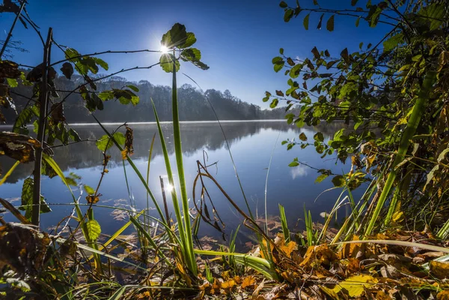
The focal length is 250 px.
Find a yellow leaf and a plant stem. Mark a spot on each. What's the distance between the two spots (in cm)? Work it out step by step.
Yellow leaf: pixel (356, 285), depth: about 58.2 cm
Plant stem: pixel (180, 174), depth: about 73.0 cm
Gap in the image plane: about 50.3 cm
Depth gap = 73.0 - 58.2 = 14.8 cm
Straight-line distance = sqrt(gap in the image plane^2 + depth gap^2) = sqrt(50.3^2 + 14.8^2) = 52.4 cm
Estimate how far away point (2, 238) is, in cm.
40.6
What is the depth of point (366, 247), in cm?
73.6
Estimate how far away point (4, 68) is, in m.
0.534
